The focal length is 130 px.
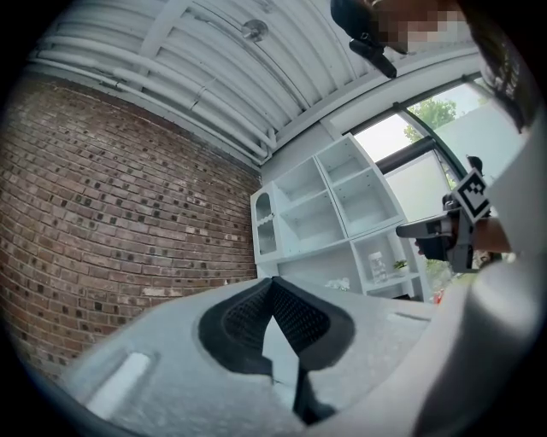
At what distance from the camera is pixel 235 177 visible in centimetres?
136.1

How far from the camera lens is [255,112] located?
1338 millimetres

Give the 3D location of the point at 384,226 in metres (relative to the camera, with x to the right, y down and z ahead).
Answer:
(0.519, 0.047, 0.491)

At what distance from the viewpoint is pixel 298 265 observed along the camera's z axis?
3.401 ft

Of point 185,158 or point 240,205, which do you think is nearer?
point 185,158

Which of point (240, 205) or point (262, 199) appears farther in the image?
point (240, 205)

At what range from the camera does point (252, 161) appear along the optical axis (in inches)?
69.28

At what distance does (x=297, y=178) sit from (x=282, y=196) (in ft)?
0.67

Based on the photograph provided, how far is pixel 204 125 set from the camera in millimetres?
1034

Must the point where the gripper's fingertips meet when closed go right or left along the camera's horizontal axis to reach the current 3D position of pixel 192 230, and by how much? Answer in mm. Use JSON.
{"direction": "left", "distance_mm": 568}

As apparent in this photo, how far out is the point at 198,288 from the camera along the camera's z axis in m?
0.70

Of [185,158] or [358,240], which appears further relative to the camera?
[185,158]

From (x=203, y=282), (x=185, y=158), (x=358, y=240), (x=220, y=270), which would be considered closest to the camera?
(x=358, y=240)

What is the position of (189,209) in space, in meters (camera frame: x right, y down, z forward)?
(-0.610, -0.052, 0.847)

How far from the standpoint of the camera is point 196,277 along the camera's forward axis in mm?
713

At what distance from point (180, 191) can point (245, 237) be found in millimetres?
669

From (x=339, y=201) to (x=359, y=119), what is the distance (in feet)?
4.59

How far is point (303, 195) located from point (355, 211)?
18.67 inches

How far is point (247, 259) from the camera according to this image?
3.558 ft

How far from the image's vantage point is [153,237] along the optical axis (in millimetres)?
599

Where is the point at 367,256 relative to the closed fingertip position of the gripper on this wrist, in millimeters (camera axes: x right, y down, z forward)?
(607, 208, 602)

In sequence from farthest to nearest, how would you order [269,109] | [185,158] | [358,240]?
[269,109]
[185,158]
[358,240]

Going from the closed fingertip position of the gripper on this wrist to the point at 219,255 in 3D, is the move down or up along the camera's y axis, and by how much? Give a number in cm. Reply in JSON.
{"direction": "down", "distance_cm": 24.0}

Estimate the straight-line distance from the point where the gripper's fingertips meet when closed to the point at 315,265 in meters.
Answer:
0.96

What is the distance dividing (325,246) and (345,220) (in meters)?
0.18

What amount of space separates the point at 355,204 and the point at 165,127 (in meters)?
1.74

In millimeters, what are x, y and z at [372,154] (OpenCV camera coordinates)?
(1134, -707, 1173)
